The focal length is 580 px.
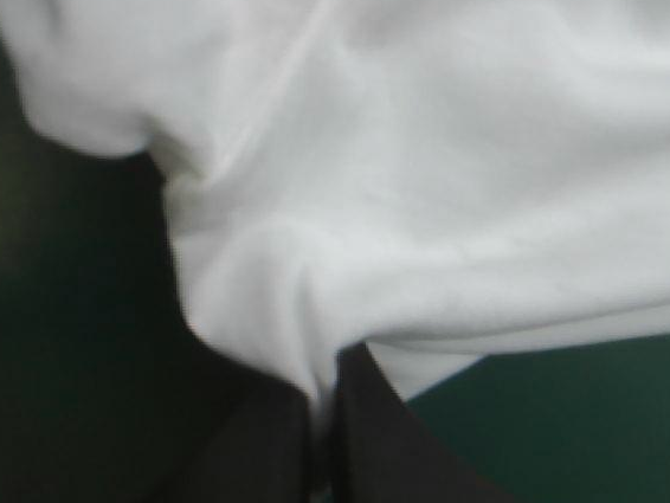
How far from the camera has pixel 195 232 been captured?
0.368 ft

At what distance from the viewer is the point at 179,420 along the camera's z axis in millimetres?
124

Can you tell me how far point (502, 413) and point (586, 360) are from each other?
23 millimetres

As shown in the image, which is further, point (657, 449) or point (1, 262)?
point (657, 449)

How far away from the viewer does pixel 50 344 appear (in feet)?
0.37

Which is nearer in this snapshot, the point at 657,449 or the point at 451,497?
the point at 451,497

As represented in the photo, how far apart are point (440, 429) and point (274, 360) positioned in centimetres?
5.5

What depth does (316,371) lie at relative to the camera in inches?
3.96

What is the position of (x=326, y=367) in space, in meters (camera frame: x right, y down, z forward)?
(-0.002, 0.020, 0.103)

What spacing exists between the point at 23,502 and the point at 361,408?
81mm

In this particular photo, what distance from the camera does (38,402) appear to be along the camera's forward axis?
4.57 inches

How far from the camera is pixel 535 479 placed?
0.489 feet

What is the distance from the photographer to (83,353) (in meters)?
0.11

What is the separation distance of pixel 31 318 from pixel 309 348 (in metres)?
0.05

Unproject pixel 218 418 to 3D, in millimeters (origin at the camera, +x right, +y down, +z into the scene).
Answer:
(-25, 35, 125)

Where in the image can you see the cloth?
[419,165]

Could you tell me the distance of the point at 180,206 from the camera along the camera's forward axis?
0.362 ft

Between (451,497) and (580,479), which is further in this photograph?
(580,479)
